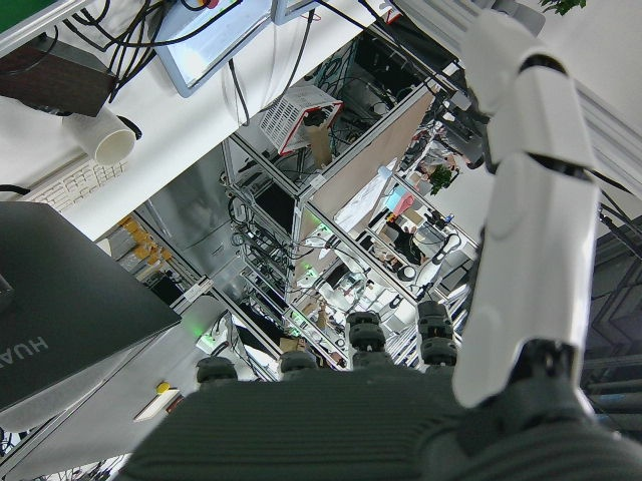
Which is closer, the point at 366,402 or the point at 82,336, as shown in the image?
the point at 366,402

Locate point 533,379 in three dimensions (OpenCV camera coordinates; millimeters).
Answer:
(77, 49, 169)

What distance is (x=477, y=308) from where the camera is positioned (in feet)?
0.62

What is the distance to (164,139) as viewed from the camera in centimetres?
107.5

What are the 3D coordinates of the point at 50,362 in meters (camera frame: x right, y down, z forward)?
(-0.307, 0.134, 0.524)

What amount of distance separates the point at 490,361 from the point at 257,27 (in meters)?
0.99

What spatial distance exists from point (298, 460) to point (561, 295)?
0.11 m

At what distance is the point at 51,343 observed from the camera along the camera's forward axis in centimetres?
54.4

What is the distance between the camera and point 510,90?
211 millimetres

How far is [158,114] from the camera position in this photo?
1.00 metres

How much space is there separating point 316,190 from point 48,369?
1946mm

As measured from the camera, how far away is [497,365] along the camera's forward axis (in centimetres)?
17.6

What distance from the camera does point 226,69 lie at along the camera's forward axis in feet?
3.53

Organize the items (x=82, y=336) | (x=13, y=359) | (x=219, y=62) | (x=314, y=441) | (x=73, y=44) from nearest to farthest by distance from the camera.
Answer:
(x=314, y=441) → (x=13, y=359) → (x=82, y=336) → (x=73, y=44) → (x=219, y=62)

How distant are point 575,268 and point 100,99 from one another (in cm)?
77.3

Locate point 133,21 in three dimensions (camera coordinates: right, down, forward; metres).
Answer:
(-0.303, -0.358, 0.747)

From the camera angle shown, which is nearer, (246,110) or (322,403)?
(322,403)

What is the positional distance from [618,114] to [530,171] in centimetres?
45.9

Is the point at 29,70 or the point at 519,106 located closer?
the point at 519,106

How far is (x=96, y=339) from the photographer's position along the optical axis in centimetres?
58.8

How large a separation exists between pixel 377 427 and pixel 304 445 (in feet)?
0.10

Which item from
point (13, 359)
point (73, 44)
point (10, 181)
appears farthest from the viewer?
point (10, 181)

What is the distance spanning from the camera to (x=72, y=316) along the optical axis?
594 mm
